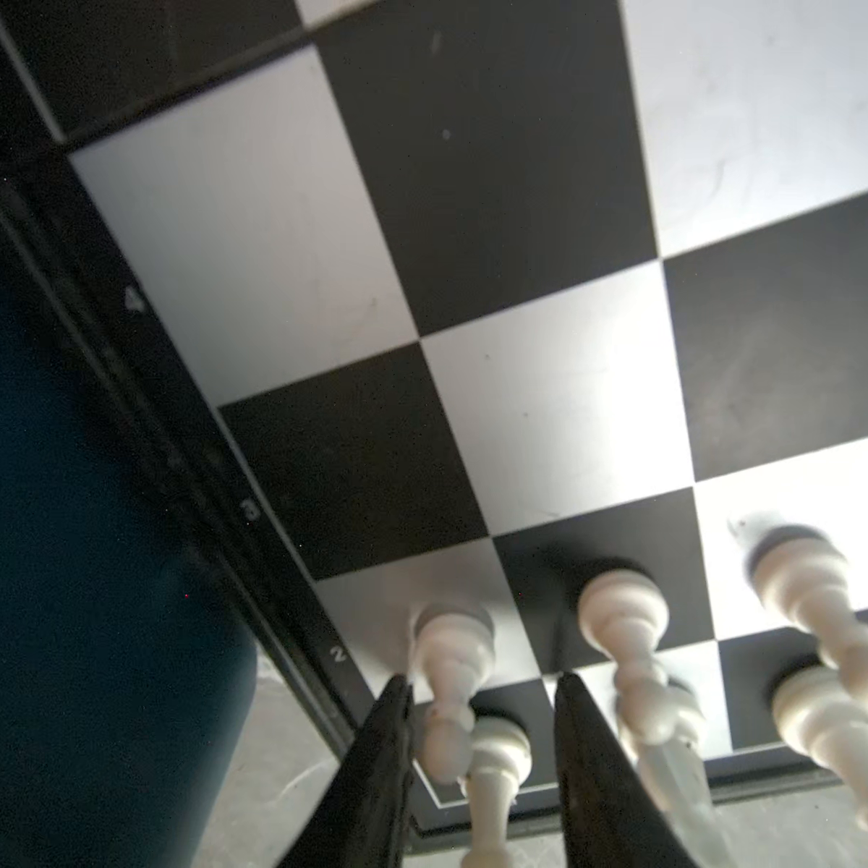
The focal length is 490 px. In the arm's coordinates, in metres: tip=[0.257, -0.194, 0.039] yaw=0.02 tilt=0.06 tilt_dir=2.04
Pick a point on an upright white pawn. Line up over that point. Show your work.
Upright white pawn: at (452, 653)
Going straight down, the gripper lands at: (482, 671)
Offset right in the picture ≈ -0.006 m
Offset up in the picture ≈ 0.012 m
Picture right, in the arm's axes = (cos(yaw), sin(yaw)) = (cos(0.02), sin(0.02)) = (1.000, 0.020)
Picture up, in the arm's axes = (-sin(yaw), cos(yaw)) = (-0.020, 1.000)
Move = offset right · picture right + offset up · picture up = -0.006 · (1.000, 0.020) + 0.012 · (-0.020, 1.000) = (-0.006, 0.012) m
Target = tip + move = (0.257, -0.194) + (-0.006, 0.012) = (0.251, -0.182) m
Distance to move = √((-0.006)² + 0.012²) = 0.013 m
Lined up already (within 0.02 m)? 0.013 < 0.02, so yes
